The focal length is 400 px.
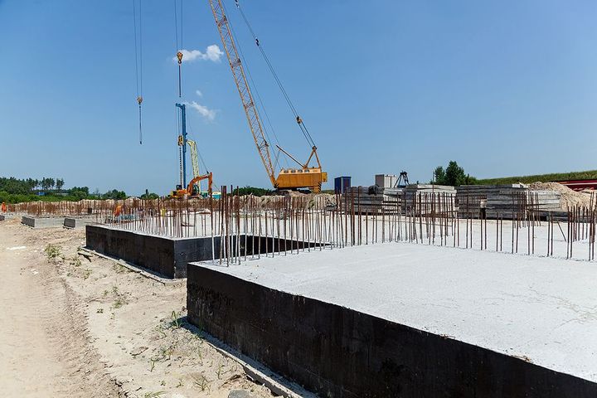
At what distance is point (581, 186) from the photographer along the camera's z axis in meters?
25.8

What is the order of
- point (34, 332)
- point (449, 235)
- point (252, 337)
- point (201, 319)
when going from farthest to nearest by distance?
point (449, 235) → point (34, 332) → point (201, 319) → point (252, 337)

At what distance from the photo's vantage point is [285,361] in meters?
3.83

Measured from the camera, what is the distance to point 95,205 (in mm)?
31531

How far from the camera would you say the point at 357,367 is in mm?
3127

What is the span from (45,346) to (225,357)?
3401 mm

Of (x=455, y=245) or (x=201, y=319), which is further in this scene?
(x=455, y=245)

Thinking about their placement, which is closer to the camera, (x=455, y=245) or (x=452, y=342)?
(x=452, y=342)

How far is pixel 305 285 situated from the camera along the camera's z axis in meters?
4.15

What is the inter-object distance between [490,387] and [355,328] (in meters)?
1.07

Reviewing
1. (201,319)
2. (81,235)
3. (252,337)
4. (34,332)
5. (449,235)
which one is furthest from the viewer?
(81,235)

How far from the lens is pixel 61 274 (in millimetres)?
10984

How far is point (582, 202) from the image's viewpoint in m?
18.3

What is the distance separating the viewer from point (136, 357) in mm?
5078

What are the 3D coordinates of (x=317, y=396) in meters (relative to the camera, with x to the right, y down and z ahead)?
(0.17, 1.69, 3.45)

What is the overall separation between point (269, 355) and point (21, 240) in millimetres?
20248

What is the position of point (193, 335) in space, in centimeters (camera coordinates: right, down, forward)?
(-134, 174, 513)

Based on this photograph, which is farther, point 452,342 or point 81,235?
point 81,235

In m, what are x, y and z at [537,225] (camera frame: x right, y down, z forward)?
(7.48, 0.82, 12.59)

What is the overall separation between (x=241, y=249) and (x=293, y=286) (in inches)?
218

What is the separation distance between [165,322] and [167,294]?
183cm

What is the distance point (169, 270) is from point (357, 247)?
4.25m

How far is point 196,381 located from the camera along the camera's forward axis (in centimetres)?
419
